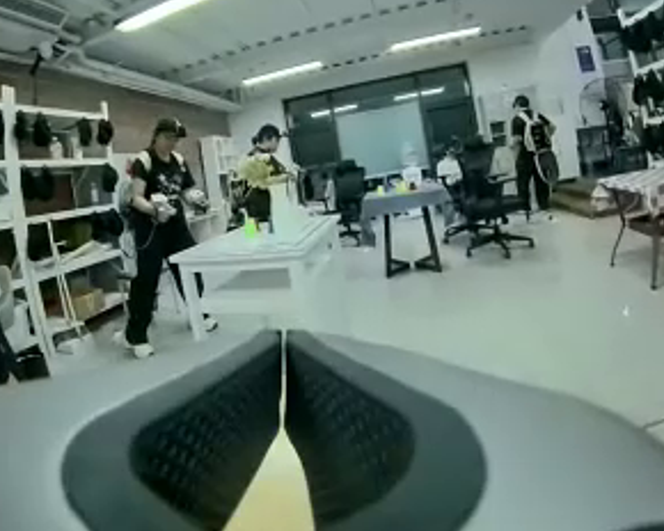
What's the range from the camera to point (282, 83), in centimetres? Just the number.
445.8
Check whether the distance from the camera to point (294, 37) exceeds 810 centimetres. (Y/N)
N.
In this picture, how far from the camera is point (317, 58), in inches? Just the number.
163.3
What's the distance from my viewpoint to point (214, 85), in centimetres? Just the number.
435.1
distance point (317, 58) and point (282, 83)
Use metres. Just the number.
0.648
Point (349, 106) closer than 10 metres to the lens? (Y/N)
Y.
